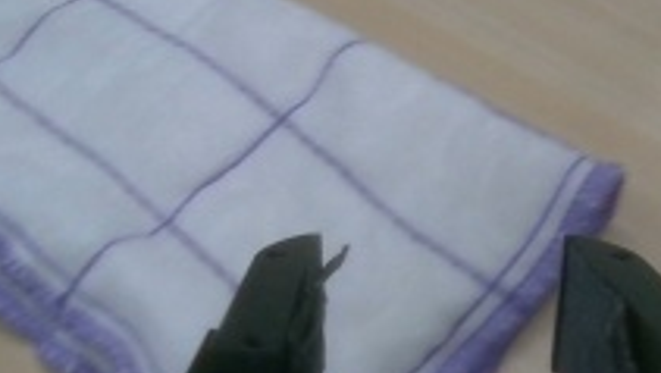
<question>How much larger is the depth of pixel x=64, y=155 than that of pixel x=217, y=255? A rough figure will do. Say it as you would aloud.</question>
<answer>three centimetres</answer>
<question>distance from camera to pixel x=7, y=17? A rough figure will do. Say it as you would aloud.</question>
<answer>twenty-seven centimetres</answer>
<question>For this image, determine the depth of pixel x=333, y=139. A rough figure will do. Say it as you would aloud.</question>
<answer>twenty-one centimetres</answer>
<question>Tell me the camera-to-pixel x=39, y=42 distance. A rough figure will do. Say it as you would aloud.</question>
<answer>twenty-six centimetres</answer>
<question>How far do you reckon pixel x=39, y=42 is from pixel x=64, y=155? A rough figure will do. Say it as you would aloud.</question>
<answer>six centimetres</answer>
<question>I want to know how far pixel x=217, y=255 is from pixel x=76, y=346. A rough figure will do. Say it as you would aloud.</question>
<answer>four centimetres</answer>
